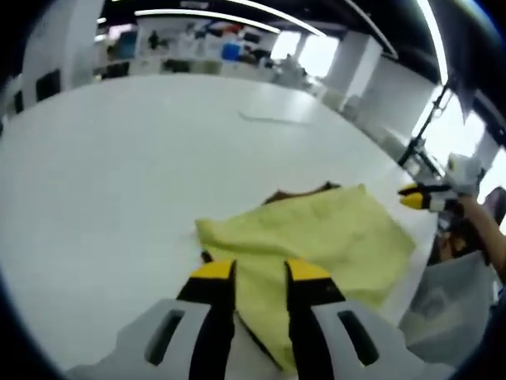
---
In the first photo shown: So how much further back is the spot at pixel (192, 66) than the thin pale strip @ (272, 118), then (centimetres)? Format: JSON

{"estimate_cm": 267.0}

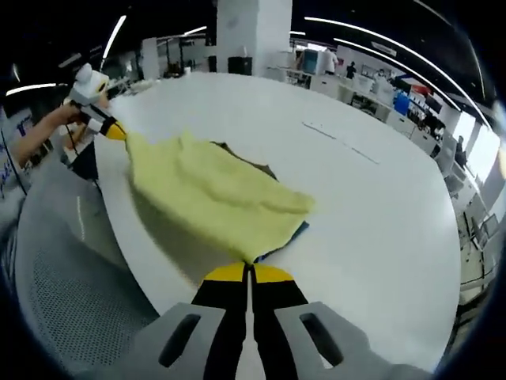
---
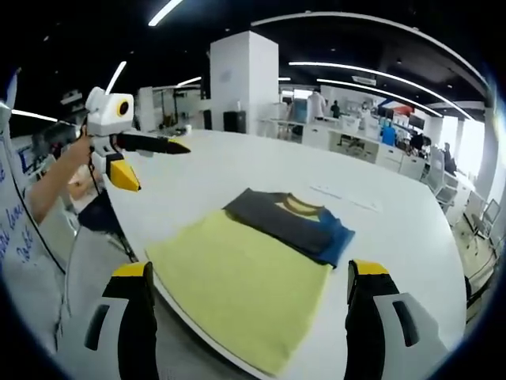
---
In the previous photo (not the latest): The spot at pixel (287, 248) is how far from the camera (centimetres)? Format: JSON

{"estimate_cm": 21.7}

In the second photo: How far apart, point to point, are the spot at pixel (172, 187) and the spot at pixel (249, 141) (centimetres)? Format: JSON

{"estimate_cm": 22.0}

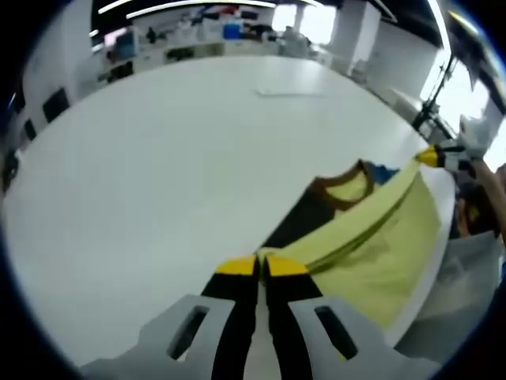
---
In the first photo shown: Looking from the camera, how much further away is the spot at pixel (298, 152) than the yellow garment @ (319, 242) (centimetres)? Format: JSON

{"estimate_cm": 17.6}

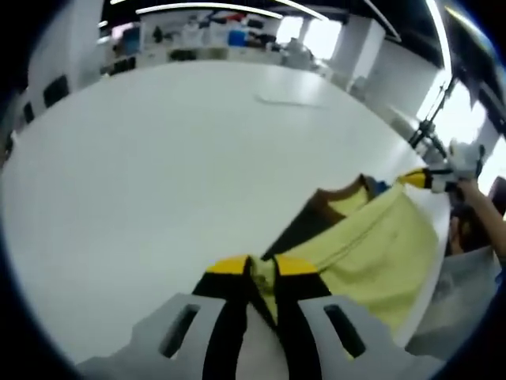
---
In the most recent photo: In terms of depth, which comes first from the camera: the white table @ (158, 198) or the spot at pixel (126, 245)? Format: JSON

{"estimate": "spot at pixel (126, 245)"}

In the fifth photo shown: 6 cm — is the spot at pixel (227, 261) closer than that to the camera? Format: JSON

{"estimate": false}

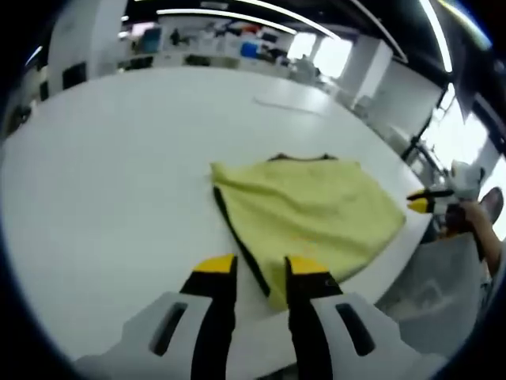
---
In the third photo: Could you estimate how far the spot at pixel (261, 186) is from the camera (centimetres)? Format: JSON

{"estimate_cm": 61.5}

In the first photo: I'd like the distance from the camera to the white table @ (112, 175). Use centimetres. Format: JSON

{"estimate_cm": 20.5}

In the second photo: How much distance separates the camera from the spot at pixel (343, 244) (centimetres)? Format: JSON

{"estimate_cm": 21.8}

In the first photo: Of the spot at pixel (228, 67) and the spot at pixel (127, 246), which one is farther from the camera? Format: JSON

{"estimate": "spot at pixel (228, 67)"}

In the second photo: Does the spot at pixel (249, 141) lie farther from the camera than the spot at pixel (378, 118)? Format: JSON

{"estimate": false}

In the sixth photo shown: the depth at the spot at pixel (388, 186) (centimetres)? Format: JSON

{"estimate_cm": 37.9}

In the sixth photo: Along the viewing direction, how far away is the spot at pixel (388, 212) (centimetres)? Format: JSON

{"estimate_cm": 28.1}

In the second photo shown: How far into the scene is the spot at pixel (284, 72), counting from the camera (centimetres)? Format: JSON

{"estimate_cm": 270.5}

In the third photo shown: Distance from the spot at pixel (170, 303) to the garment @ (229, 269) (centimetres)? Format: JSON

{"estimate_cm": 13.9}

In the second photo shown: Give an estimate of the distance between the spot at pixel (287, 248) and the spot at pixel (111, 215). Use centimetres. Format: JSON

{"estimate_cm": 31.1}

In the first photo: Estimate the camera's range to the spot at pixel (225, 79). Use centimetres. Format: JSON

{"estimate_cm": 78.9}

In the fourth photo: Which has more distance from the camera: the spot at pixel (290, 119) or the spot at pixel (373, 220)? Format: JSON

{"estimate": "spot at pixel (290, 119)"}

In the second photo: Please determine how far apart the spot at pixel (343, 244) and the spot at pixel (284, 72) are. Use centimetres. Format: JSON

{"estimate_cm": 353.5}

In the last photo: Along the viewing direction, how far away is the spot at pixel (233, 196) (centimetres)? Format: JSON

{"estimate_cm": 20.9}

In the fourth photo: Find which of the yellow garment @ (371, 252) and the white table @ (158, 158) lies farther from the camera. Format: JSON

{"estimate": "white table"}

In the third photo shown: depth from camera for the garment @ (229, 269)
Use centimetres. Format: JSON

{"estimate_cm": 31.0}

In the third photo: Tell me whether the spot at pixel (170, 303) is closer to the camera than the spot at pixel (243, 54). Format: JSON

{"estimate": true}

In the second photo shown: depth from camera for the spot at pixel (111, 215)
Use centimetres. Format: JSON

{"estimate_cm": 22.8}

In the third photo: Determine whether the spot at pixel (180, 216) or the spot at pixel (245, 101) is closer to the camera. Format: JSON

{"estimate": "spot at pixel (180, 216)"}

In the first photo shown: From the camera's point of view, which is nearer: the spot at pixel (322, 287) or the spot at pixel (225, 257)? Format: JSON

{"estimate": "spot at pixel (322, 287)"}

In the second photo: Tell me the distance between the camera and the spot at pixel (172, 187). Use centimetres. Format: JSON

{"estimate_cm": 26.0}

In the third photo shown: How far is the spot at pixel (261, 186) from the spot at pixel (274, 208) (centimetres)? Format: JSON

{"estimate_cm": 14.9}

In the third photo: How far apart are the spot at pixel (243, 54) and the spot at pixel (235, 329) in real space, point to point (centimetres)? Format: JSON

{"estimate_cm": 336.1}

